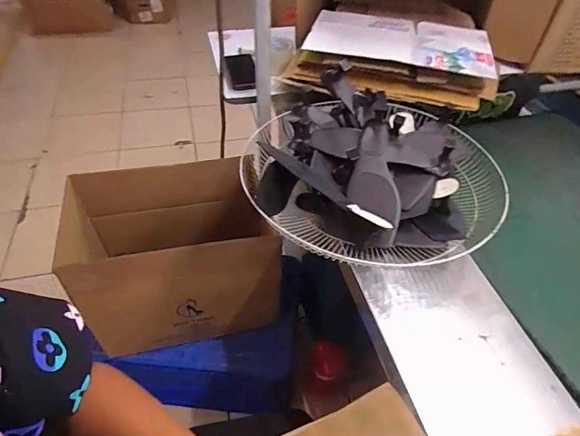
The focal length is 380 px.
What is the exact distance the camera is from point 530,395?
0.461 m

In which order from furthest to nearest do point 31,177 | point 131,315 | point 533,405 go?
point 31,177
point 131,315
point 533,405

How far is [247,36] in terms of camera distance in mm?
1105

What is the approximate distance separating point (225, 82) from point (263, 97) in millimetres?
110

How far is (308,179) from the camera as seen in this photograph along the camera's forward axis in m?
0.602

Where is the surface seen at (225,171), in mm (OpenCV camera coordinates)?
(-162, -116, 967)

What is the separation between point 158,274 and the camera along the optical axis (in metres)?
0.804

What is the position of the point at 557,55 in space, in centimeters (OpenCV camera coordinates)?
(70.1, -42.4, 100.3)

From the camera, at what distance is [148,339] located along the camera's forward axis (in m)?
0.953

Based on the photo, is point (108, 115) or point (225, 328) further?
point (108, 115)

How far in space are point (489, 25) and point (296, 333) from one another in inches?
39.23

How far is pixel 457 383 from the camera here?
481mm

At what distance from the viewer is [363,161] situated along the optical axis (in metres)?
0.638

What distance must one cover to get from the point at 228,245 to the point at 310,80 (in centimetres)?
42.8

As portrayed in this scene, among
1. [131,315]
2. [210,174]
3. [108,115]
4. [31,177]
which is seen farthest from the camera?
[108,115]

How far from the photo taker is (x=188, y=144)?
2145 mm

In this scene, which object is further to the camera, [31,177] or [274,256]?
[31,177]

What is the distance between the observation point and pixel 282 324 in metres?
1.018

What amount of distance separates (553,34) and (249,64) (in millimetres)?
797

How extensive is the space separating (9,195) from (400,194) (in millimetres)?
1921

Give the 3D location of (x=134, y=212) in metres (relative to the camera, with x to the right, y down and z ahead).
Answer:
(-0.414, -0.014, 1.016)

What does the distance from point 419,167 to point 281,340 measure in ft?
1.971

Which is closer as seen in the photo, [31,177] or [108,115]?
[31,177]
